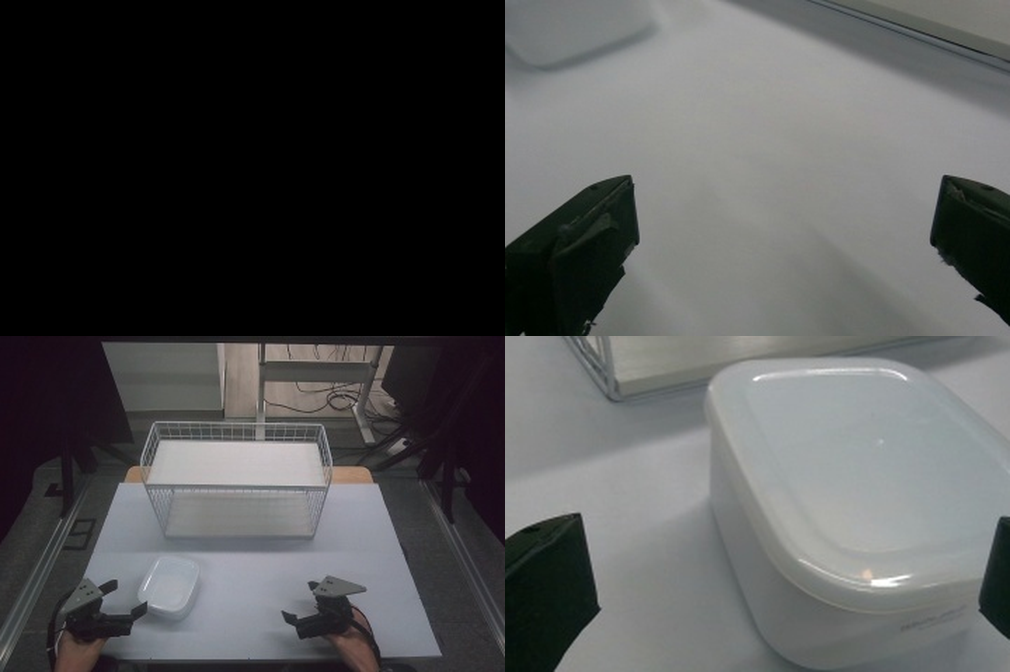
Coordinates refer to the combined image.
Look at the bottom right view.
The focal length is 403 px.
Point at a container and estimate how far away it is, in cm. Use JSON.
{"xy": [868, 492], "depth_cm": 13.8}
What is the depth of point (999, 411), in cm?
31.3
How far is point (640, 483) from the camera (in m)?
0.209
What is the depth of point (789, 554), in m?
0.116
